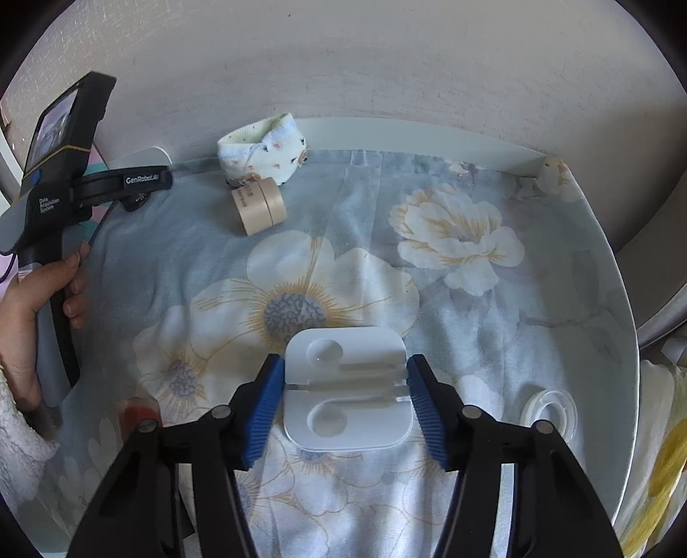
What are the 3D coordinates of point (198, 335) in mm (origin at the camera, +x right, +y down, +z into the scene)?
(-82, 28, 132)

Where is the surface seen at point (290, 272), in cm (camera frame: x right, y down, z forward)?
(-3.0, -0.8, 15.1)

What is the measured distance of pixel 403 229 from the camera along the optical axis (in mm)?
165

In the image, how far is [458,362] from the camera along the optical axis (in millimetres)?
124

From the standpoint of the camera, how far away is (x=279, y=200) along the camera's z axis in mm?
154

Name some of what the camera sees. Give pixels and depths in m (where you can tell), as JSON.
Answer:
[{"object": "rolled sock", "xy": [262, 147], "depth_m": 0.163}, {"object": "white plastic tray", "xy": [346, 390], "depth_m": 0.113}, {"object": "clear tape ring", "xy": [548, 412]}, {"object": "beige tube", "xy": [260, 205], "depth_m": 0.151}]

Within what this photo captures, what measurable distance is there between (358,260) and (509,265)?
103mm

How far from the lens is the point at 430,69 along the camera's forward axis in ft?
0.455

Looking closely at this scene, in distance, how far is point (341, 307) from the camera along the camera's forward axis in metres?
0.140

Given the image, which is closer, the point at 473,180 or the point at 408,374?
the point at 408,374

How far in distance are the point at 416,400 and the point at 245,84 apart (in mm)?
247

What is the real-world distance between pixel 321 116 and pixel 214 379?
0.658 ft

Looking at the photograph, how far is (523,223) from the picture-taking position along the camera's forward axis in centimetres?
17.0

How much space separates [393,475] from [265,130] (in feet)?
0.768

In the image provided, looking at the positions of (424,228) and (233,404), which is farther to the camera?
(424,228)

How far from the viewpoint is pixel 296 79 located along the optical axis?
0.514 ft

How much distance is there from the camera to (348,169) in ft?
0.635

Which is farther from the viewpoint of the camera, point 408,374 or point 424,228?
point 424,228
